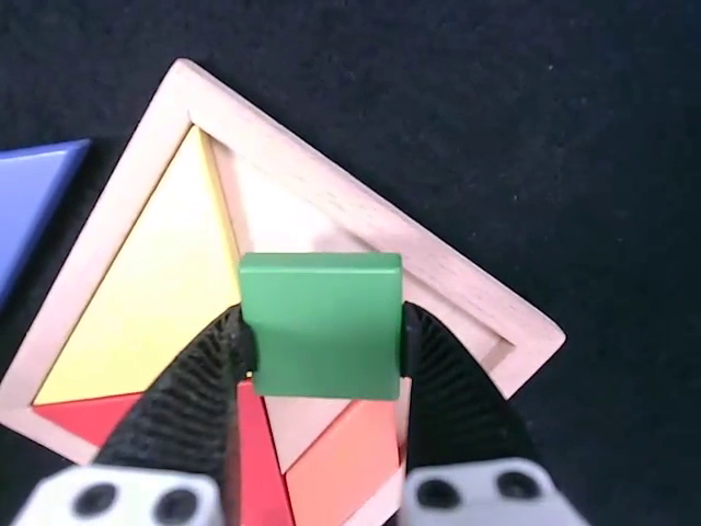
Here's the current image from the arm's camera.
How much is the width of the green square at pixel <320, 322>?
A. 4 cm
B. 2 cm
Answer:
A
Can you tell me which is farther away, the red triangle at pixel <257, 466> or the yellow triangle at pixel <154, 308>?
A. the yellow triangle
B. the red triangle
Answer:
B
